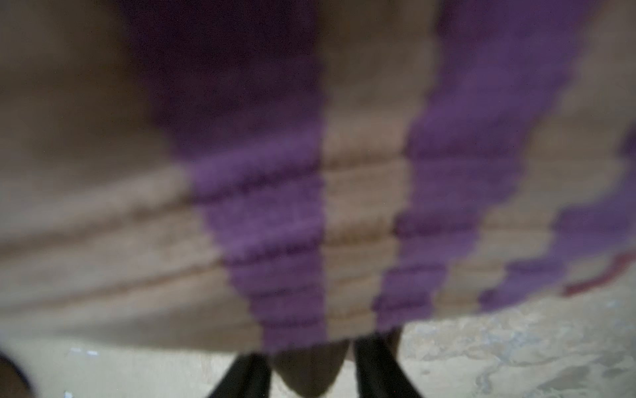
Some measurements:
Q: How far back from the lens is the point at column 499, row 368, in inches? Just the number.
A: 4.1
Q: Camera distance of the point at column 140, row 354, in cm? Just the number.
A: 11.7
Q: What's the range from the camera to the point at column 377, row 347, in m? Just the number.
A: 0.072
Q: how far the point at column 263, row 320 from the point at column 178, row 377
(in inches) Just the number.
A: 3.5
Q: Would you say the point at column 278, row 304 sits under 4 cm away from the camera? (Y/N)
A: N
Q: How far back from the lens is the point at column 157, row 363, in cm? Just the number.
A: 11.9
